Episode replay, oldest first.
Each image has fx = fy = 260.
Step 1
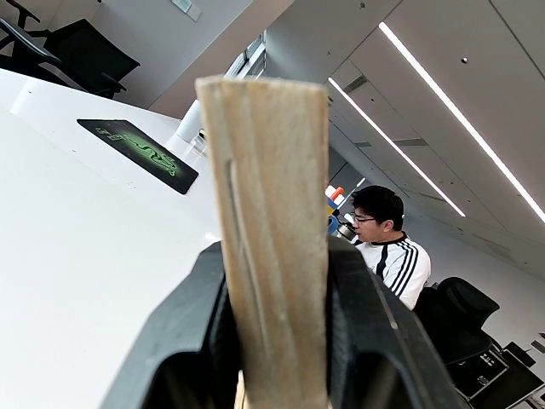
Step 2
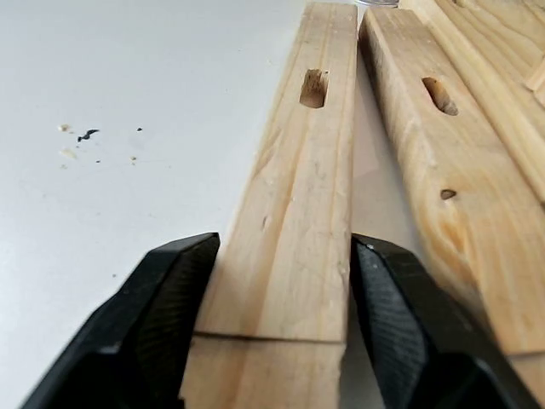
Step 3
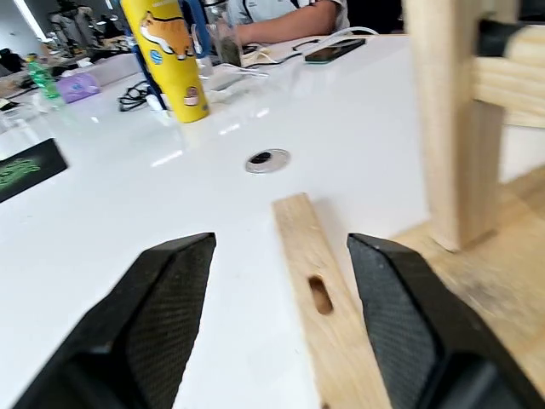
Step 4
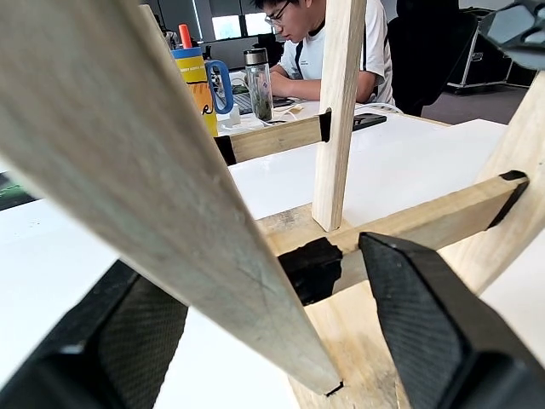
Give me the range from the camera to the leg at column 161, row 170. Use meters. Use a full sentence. The estimated depth of the leg at column 161, row 170 from the camera is 0.047 m.
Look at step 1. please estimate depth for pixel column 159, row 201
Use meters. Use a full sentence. The photo places pixel column 159, row 201 at a depth of 0.435 m.
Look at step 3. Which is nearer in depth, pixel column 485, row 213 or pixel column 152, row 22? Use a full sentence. Between pixel column 485, row 213 and pixel column 152, row 22, the one more in the foreground is pixel column 485, row 213.
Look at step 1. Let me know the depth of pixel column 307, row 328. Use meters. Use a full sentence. From the lens, pixel column 307, row 328 is about 0.063 m away.
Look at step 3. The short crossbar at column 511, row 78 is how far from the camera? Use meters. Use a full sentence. The depth at the short crossbar at column 511, row 78 is 0.096 m.
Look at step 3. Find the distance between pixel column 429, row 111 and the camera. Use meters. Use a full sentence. Looking through the camera, pixel column 429, row 111 is about 0.120 m away.
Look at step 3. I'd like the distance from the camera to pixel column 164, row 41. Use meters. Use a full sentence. In camera coordinates, pixel column 164, row 41 has a depth of 0.405 m.
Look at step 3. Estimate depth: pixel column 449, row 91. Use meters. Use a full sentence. The range from the camera to pixel column 449, row 91 is 0.110 m.
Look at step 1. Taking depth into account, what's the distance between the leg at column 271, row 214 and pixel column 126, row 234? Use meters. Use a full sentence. Taking depth into account, the leg at column 271, row 214 and pixel column 126, row 234 are 0.307 m apart.
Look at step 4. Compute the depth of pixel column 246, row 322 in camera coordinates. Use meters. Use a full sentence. Pixel column 246, row 322 is at a depth of 0.078 m.
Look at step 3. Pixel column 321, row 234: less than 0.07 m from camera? No.
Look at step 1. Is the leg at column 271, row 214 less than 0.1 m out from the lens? Yes.
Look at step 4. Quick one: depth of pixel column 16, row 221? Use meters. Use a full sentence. Pixel column 16, row 221 appears at a camera distance of 0.407 m.
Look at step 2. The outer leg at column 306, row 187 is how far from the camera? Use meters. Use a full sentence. The photo places the outer leg at column 306, row 187 at a depth of 0.092 m.
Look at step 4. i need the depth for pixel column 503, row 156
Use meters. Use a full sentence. From where the picture was taken, pixel column 503, row 156 is about 0.149 m away.
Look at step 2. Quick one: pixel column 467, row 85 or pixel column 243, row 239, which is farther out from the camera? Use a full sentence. Of pixel column 243, row 239 and pixel column 467, row 85, the one with the larger depth is pixel column 467, row 85.
